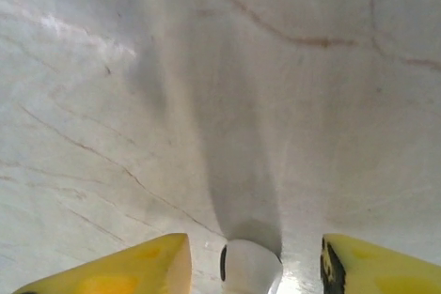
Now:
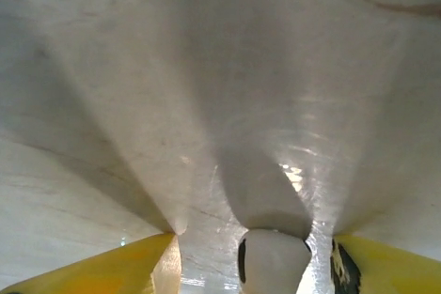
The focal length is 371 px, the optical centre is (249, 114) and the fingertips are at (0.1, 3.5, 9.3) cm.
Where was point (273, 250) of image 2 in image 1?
[250, 253]
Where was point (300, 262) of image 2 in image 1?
[271, 266]
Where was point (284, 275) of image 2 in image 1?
[259, 276]
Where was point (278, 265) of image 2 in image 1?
[254, 266]
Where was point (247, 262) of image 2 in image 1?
[228, 264]
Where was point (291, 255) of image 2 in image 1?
[264, 258]
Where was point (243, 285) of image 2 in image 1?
[223, 285]
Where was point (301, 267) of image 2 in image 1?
[272, 271]
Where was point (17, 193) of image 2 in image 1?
[56, 196]
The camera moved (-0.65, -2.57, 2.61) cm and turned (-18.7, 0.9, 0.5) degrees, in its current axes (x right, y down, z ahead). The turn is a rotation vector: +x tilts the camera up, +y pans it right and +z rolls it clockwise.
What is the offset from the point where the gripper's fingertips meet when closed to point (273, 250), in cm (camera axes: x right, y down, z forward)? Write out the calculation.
Match in image 1: (250, 253)
Lens distortion: small
Corrected for the turn = (250, 253) rotated by (18.7, -0.9, -0.5) degrees = (245, 126)
Disparity in y = 126 − 250 = -124 px
Pixels from centre = 126 − 114 = 12 px
Depth = (focal length × move down − pixels from centre × move ahead) / disparity = (371 × (-2.57) − 12 × 2.61) / (-124) = (-953.47 − 31.32) / (-124) = -984.79 / (-124) = 7.9 cm
Right of the camera = (x − centre x) × depth / focal length = (273 − 249) × 7.9 / 371 = 0.5 cm
Down from the camera = (y − centre y) × depth / focal length = (250 − 114) × 7.9 / 371 = 2.9 cm
From the fingertips = (right, down, depth) − fingertips = (0.5, 2.9, 7.9) − (0.1, 3.5, 9.3) = (0.4, -0.6, -1.4) cm
Would closing now pinch that exact spot? maybe
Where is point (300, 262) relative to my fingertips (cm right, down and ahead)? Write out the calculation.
Match in image 1: (271, 266)
Lens distortion: small
Corrected for the turn = (271, 266) rotated by (18.7, -0.9, -0.5) degrees = (264, 137)
Disparity in y = 137 − 262 = -125 px
Pixels from centre = 137 − 114 = 23 px
Depth = (focal length × move down − pixels from centre × move ahead) / disparity = (371 × (-2.57) − 23 × 2.61) / (-125) = (-953.47 − 60.03) / (-125) = -1013.5 / (-125) = 8.1 cm
Right of the camera = (x − centre x) × depth / focal length = (300 − 249) × 8.1 / 371 = 1.1 cm
Down from the camera = (y − centre y) × depth / focal length = (262 − 114) × 8.1 / 371 = 3.2 cm
From the fingertips = (right, down, depth) − fingertips = (1.1, 3.2, 8.1) − (0.1, 3.5, 9.3) = (1.0, -0.3, -1.2) cm
Would closing now pinch that exact spot? yes
